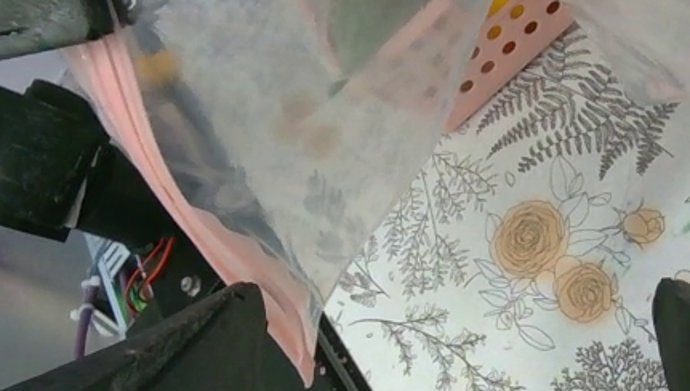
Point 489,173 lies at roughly 35.8 cm from the camera.
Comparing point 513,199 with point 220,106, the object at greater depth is point 513,199.
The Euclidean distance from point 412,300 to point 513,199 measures 7.5 cm.
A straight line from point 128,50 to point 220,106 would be 2.1 cm long.
